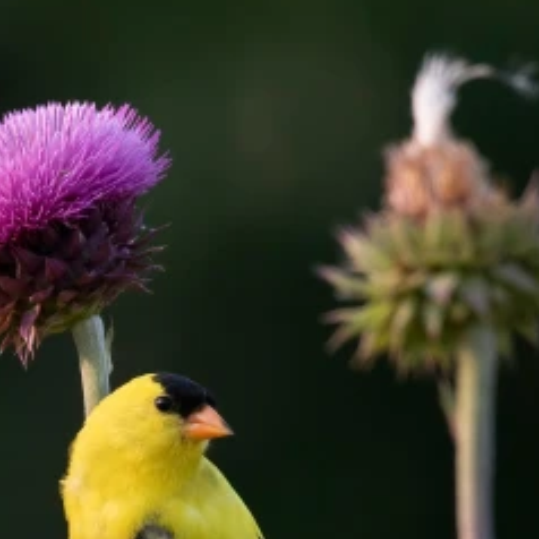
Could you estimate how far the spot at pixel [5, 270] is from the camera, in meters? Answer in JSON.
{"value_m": 0.855}
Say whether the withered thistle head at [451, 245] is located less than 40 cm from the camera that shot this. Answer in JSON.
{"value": false}
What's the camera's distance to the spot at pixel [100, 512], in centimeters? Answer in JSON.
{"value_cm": 95.1}
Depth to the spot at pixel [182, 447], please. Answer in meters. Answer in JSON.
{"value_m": 0.986}
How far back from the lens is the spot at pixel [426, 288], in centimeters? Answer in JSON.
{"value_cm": 70.5}
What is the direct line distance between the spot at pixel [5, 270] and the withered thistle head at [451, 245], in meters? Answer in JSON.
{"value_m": 0.187}
